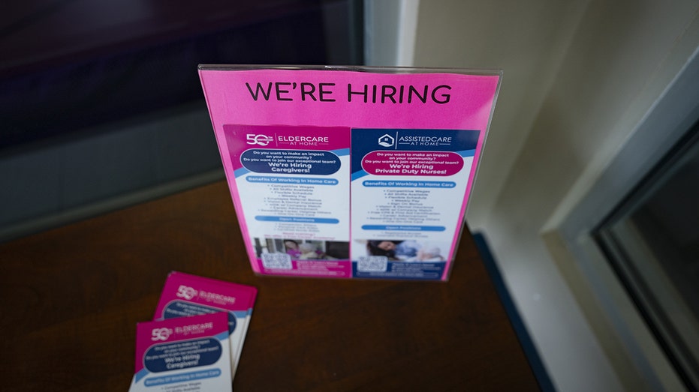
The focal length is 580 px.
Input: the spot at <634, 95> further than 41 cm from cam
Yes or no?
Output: Yes.
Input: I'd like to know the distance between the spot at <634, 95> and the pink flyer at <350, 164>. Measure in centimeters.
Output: About 35.9 cm.
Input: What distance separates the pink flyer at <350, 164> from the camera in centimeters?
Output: About 49.0 cm.
